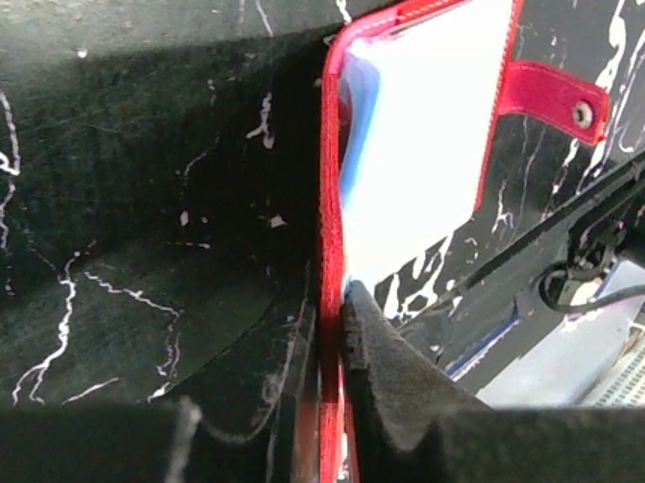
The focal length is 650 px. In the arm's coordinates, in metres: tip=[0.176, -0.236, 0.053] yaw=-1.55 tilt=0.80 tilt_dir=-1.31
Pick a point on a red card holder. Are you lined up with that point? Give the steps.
Red card holder: pixel (542, 92)
Spot straight below the gripper: (220, 206)
Offset right in the picture ≈ 0.123 m
Offset up in the picture ≈ -0.008 m, after correcting for the viewing angle (in raw pixels, the point is above the landing spot)
Picture right, in the arm's axes = (cos(yaw), sin(yaw)) = (cos(-1.55), sin(-1.55)) = (0.021, -1.000)
Picture up, in the arm's axes = (-sin(yaw), cos(yaw)) = (1.000, 0.021)
Move = offset right · picture right + offset up · picture up = 0.123 · (0.021, -1.000) + (-0.008) · (1.000, 0.021) = (-0.005, -0.123) m
New position = tip + move = (0.176, -0.236) + (-0.005, -0.123) = (0.171, -0.359) m
Length of the move = √((-0.005)² + (-0.123)²) = 0.123 m
Lined up (within 0.02 m)? 0.123 ≥ 0.02, so no
